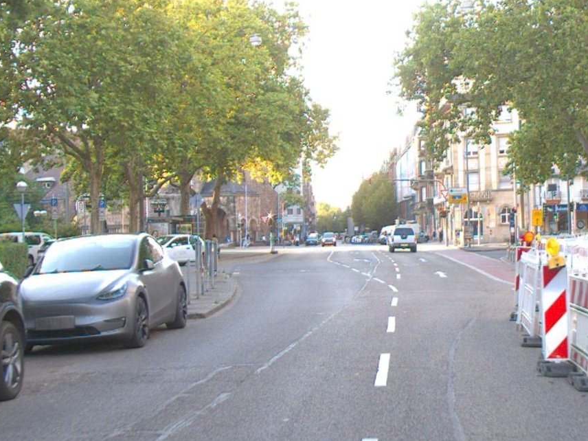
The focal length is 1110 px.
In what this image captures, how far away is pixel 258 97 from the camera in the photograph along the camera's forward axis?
263 ft

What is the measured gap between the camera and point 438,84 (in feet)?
154

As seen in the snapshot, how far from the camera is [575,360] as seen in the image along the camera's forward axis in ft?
39.5

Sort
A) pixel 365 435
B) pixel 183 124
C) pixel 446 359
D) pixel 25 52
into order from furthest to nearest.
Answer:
pixel 183 124 > pixel 25 52 > pixel 446 359 > pixel 365 435

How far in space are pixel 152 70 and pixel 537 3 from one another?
21.2m

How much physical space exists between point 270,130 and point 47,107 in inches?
767

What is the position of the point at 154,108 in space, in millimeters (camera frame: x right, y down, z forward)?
(-7288, -5635, 59323)

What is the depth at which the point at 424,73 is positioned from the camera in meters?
48.9

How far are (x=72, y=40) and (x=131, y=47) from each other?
9.26ft

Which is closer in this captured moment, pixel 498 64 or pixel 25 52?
pixel 498 64

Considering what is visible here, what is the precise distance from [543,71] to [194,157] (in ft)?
102

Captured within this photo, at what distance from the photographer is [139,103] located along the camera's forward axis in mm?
59162

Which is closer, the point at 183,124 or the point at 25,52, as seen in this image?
the point at 25,52

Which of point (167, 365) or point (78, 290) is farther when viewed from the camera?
point (78, 290)

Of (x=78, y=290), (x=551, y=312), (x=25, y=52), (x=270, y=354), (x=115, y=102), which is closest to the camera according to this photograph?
(x=551, y=312)

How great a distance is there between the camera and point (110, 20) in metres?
56.1

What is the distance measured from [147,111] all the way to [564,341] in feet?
157

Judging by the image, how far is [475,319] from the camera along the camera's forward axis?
19715 mm

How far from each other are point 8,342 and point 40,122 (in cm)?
4196

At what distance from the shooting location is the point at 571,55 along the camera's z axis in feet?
130

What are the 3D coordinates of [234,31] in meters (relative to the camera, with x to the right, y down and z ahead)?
(-3.71, -11.39, 71.02)

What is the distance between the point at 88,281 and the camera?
16.2 metres

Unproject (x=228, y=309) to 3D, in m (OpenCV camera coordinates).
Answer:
(-1.41, 1.84, 24.27)
